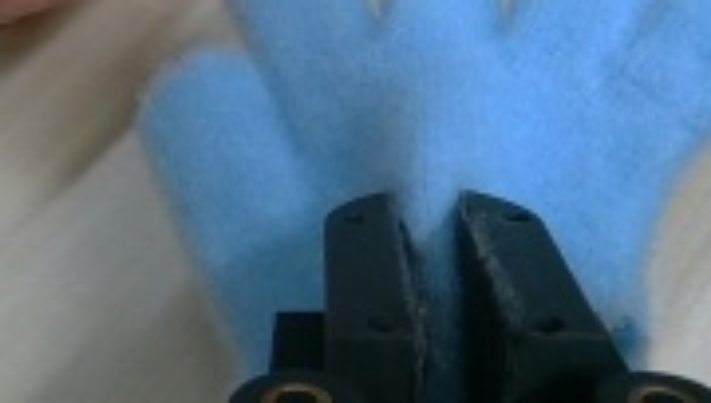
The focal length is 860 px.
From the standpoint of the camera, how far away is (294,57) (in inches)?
5.04

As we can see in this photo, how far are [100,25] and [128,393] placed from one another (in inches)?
2.98

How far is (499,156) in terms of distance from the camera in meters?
0.116

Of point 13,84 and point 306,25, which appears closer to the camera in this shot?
point 306,25

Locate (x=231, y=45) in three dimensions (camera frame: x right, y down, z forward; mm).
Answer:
(-26, -33, 180)

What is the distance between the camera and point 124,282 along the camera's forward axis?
0.512 feet

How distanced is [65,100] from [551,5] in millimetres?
95

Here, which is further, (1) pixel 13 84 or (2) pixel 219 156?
(1) pixel 13 84

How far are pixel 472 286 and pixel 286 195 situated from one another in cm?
3.5

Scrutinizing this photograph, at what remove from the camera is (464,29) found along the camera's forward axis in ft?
0.415

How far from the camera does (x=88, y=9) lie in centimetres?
17.7

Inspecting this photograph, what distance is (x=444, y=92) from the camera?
0.120 m

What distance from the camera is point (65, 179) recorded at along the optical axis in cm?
16.2

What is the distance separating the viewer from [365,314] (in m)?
0.082

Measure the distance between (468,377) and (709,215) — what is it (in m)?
0.114

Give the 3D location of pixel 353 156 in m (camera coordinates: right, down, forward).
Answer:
(0.000, -0.006, 0.120)

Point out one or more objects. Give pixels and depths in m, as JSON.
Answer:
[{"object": "pinched blue glove", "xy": [464, 77], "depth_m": 0.122}]

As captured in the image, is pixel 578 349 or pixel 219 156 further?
pixel 219 156
